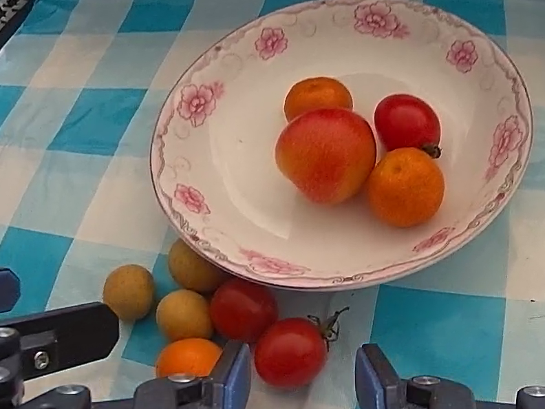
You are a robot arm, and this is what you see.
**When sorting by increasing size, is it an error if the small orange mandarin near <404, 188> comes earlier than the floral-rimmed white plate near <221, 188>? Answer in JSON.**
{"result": "no"}

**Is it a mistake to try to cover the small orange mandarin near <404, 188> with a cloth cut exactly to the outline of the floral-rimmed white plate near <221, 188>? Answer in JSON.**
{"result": "no"}

